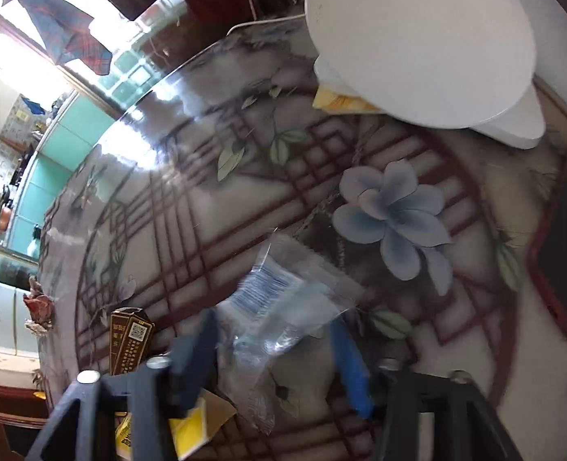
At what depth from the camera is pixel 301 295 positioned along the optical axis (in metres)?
0.102

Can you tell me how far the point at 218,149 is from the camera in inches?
9.82

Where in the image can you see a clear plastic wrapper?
[283,312]

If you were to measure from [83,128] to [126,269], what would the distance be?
8.275 ft

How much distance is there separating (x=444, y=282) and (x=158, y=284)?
0.240 metres

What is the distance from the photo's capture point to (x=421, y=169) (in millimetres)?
167

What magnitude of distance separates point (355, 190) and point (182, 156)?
202mm

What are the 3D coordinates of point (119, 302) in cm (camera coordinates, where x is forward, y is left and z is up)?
(23.0, 18.4, -7.8)

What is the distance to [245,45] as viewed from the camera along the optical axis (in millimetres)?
337

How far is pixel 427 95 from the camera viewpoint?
0.141 m

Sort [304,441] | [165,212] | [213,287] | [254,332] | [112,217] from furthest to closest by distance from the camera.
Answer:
[112,217]
[165,212]
[213,287]
[304,441]
[254,332]

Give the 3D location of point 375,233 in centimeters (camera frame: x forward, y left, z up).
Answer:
(16.3, -6.3, -0.2)

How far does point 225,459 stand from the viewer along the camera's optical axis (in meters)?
0.134

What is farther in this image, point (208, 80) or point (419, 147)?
point (208, 80)

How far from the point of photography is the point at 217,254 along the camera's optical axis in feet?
0.663

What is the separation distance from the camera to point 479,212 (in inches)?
5.51

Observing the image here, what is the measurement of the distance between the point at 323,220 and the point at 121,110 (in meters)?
1.016

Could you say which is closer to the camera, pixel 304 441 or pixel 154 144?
pixel 304 441
